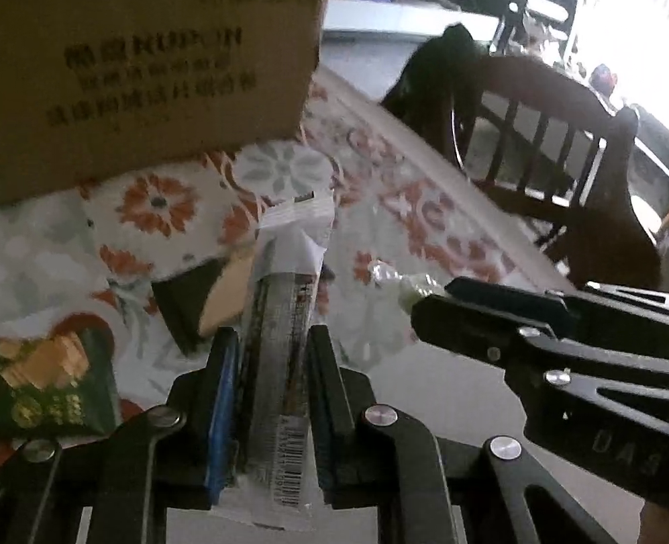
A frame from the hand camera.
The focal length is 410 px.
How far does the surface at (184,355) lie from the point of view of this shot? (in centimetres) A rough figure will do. 18cm
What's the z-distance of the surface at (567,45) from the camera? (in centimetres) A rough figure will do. 331cm
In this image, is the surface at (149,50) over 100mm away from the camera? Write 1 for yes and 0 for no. 1
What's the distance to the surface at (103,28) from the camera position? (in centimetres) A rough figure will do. 15cm
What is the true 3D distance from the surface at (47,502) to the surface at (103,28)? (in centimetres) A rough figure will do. 20cm
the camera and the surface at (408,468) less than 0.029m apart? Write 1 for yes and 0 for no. 0
